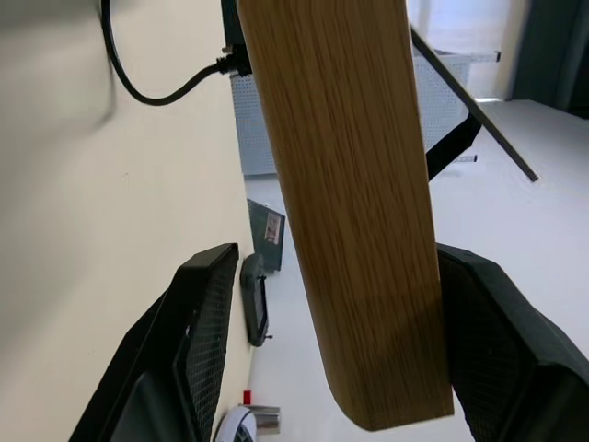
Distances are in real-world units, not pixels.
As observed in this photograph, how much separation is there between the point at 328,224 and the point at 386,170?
17 mm

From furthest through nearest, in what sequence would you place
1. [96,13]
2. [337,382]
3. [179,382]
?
[96,13] → [337,382] → [179,382]

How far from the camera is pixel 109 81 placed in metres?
0.27

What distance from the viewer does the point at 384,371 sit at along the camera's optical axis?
85 millimetres

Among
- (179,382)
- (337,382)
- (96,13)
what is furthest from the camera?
(96,13)

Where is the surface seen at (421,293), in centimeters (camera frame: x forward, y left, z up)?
(8.0, -2.9, -1.6)

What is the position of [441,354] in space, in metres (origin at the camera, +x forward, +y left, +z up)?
(0.083, -0.035, -0.031)

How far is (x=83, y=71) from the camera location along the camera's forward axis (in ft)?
0.80

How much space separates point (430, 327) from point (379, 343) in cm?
1.2

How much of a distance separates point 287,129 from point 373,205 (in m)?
0.02

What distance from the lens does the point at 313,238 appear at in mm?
80

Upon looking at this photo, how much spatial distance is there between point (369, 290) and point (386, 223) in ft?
0.05

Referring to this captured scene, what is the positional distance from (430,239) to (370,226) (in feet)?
0.04

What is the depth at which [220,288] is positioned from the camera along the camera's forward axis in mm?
88

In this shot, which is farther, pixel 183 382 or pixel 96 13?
pixel 96 13

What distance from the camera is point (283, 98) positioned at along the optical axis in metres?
0.07

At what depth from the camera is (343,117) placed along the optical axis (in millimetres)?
75

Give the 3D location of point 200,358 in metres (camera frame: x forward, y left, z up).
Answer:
(0.068, 0.017, -0.026)

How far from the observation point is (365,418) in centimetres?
9.3

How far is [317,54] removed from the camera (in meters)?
0.07
